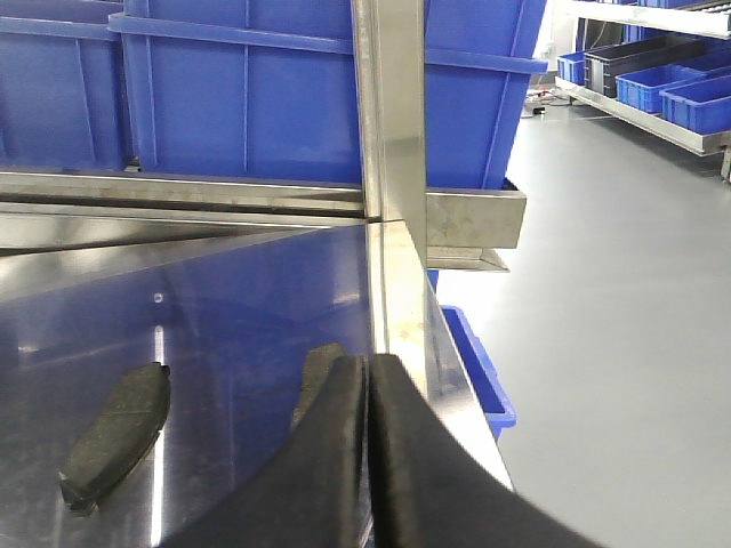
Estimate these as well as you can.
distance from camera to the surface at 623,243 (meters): 2.436
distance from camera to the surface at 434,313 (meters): 0.429
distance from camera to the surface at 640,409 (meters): 1.574
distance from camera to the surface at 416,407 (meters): 0.093
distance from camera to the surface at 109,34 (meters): 0.625
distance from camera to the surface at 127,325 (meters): 0.440
